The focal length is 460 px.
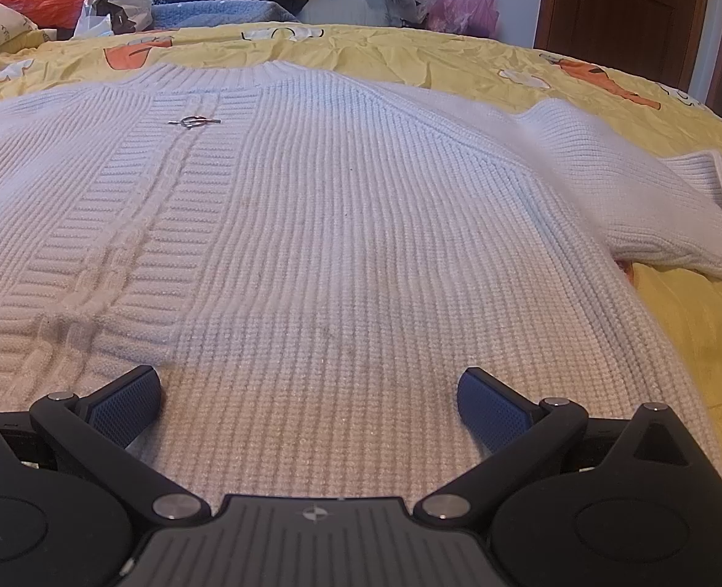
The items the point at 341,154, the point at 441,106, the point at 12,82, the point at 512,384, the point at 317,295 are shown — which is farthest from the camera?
the point at 12,82

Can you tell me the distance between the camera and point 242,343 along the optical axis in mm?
153

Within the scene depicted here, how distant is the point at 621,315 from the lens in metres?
0.159

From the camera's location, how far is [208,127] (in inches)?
10.97

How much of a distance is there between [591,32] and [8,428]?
7.966 ft

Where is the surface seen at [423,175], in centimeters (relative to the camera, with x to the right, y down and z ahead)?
(3.5, -6.4, 24.4)

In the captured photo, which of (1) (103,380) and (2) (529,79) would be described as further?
(2) (529,79)

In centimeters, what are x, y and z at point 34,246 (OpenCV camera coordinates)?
(-15.5, -2.1, 17.8)

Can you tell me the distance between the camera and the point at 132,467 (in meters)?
0.061

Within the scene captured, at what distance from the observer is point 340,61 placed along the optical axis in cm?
41.1

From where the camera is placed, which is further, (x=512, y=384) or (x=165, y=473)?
(x=512, y=384)

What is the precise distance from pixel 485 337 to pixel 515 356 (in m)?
0.014

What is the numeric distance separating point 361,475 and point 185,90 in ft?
1.071

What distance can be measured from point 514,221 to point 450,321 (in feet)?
0.238

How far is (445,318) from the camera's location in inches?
6.69

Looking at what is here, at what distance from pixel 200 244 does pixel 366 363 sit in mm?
92

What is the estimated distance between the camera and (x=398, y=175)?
244 mm

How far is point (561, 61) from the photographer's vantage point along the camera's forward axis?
537 millimetres

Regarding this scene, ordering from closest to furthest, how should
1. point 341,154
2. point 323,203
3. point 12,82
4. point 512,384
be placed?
point 512,384, point 323,203, point 341,154, point 12,82

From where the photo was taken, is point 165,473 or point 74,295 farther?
point 74,295

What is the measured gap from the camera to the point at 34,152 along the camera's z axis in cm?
24.4

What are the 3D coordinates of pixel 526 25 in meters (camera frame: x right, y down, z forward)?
(0.837, -1.266, 1.839)

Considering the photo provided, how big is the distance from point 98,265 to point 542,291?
0.617 ft
